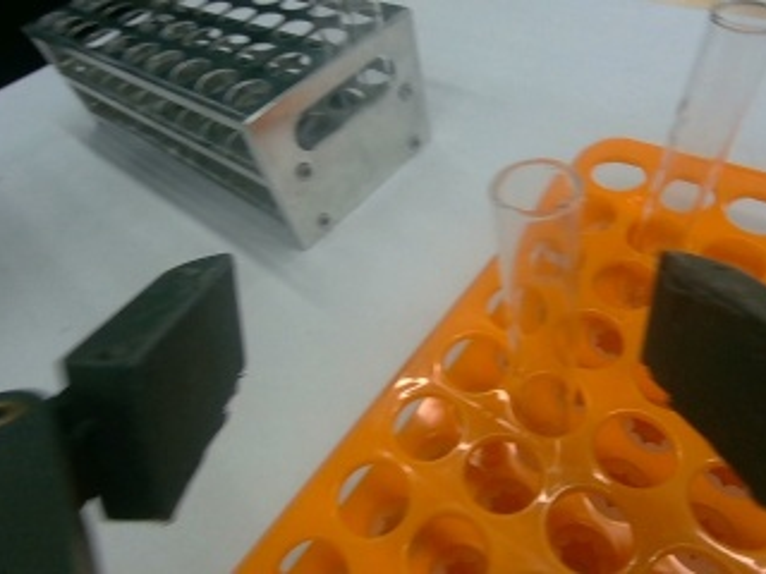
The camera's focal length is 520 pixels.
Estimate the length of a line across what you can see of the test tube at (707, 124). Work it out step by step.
Actual size ≈ 1.4 cm
Opposite edges: (678, 112), (733, 136)
Size in the image = √((733 - 678)² + (136 - 112)²) = 60 px
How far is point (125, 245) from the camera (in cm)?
28.5
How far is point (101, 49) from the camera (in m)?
0.277
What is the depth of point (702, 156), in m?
0.135
